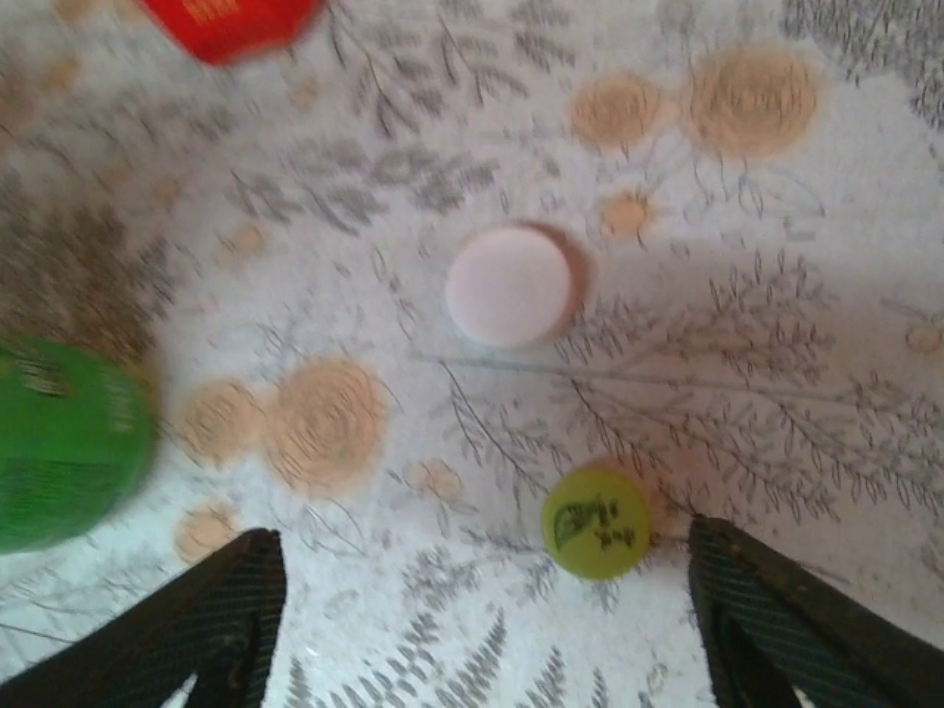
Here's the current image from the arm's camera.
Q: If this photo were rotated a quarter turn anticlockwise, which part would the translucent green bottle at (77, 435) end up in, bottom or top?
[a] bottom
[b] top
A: a
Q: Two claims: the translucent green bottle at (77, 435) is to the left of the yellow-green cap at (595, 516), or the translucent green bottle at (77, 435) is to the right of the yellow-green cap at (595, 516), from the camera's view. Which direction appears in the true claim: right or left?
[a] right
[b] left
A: b
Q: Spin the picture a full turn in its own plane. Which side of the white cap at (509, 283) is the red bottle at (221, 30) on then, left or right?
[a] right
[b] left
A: b
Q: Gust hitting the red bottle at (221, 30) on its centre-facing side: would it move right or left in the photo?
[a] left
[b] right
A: a
